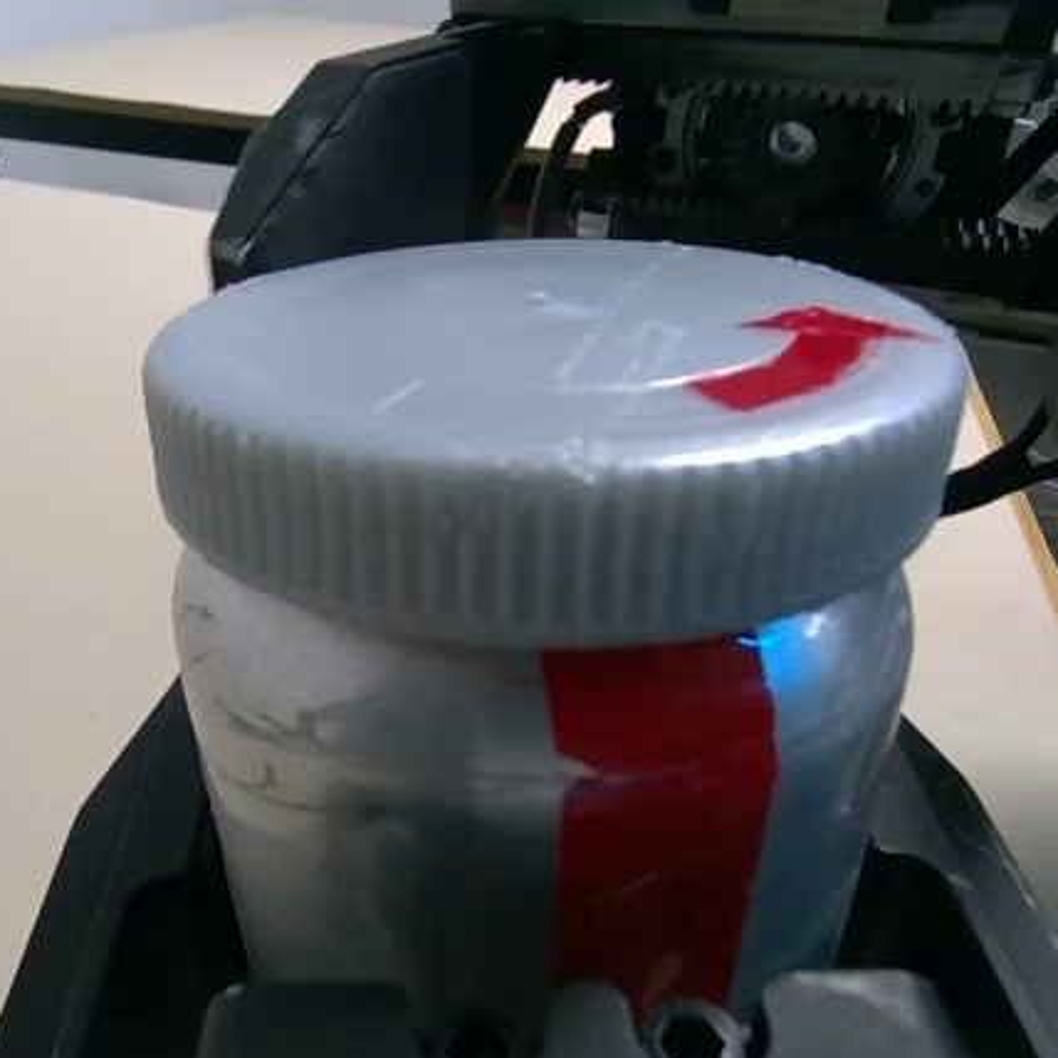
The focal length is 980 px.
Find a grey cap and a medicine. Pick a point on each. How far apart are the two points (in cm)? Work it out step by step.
Grey cap: pixel (520, 443), depth ≈ 5.4 cm
Medicine: pixel (550, 520), depth ≈ 5.3 cm
Difference across the image ≈ 0.5 cm
Depth difference = 5.4 - 5.3 = 0.1 cm
Total distance = sqrt(difference across the image^2 + depth difference^2) = sqrt(0.5^2 + 0.1^2) = 0.5 cm
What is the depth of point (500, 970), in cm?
6.8
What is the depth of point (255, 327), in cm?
7.5
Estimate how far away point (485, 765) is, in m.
0.061
